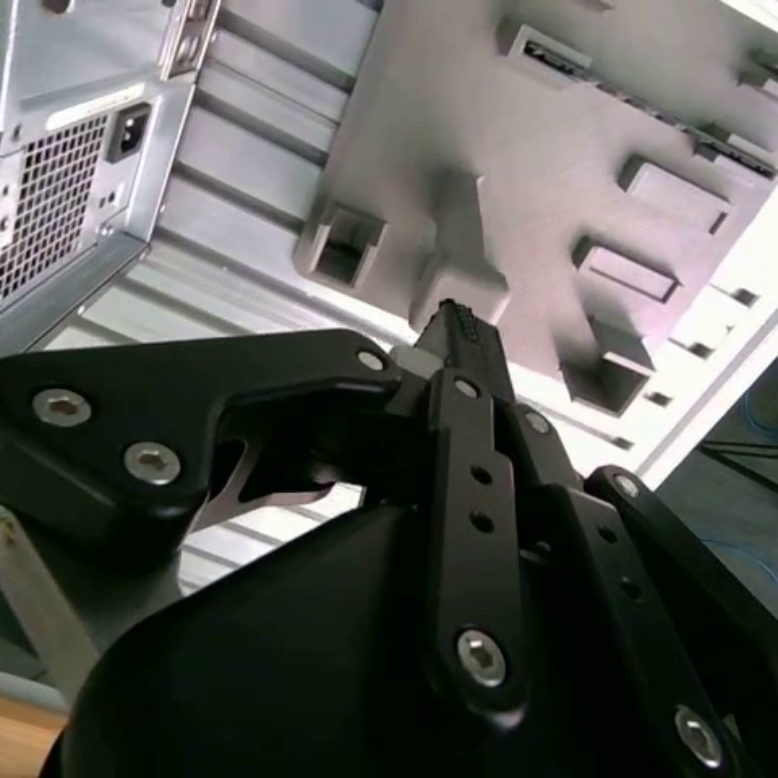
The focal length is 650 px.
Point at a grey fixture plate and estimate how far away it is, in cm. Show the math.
Location: (441, 104)
Opposite edges: (358, 76), (741, 233)
Size in the image = √((741 − 358)² + (233 − 76)²) = 414 px
Real size ≈ 21.7 cm
Distance = focal length × real size ÷ size in the image = 650 × 21.7 ÷ 414 = 34.1 cm
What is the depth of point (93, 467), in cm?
7.1
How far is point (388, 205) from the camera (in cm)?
34.4
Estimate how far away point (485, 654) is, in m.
0.07
